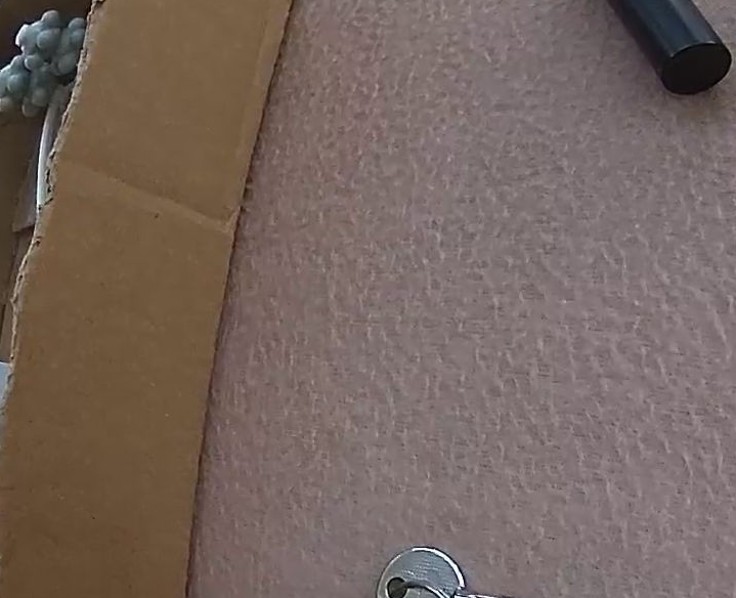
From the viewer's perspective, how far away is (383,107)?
0.537 ft

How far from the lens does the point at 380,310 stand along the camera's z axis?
148 millimetres

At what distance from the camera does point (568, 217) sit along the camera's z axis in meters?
0.128

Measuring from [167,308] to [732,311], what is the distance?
0.127 m

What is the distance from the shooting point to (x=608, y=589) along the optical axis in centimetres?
10.3

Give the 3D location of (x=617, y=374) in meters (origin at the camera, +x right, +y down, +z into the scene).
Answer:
(0.048, 0.013, 0.114)

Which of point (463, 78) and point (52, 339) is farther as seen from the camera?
point (463, 78)

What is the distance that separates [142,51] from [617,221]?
0.116 metres

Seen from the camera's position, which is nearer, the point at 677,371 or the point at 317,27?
the point at 677,371

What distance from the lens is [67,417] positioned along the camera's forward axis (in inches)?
5.02

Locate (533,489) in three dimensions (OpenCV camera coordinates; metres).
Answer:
(0.033, 0.036, 0.117)

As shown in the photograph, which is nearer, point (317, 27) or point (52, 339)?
point (52, 339)

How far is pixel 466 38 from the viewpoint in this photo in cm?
15.5

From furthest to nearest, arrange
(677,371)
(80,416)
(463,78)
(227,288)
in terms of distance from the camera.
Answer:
(227,288) > (463,78) > (80,416) > (677,371)

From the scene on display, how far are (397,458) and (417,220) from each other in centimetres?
5.5

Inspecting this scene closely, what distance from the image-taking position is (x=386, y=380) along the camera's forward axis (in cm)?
14.2

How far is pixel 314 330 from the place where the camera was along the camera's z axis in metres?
0.157

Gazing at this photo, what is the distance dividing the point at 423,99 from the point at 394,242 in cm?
4.0

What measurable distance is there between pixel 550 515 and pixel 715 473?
0.110ft

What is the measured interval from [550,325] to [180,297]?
91 millimetres

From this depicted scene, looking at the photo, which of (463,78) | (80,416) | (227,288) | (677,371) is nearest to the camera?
(677,371)

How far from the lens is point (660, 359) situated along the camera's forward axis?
0.361 feet

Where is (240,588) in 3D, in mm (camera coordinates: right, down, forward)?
(-34, 74, 151)
